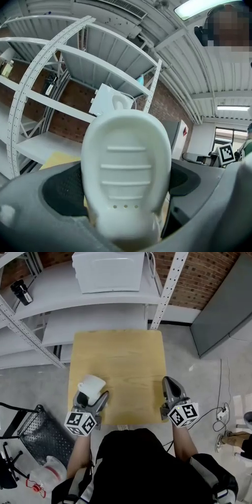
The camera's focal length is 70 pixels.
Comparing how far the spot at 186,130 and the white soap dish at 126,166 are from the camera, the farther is the spot at 186,130.
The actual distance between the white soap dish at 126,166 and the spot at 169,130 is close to 138.7 centimetres.
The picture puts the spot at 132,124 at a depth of 7.8 centimetres.
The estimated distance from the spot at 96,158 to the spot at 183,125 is 151.7 centimetres.
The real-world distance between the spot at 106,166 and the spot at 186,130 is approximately 169.6 centimetres.
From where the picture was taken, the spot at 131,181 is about 7.4 centimetres away.
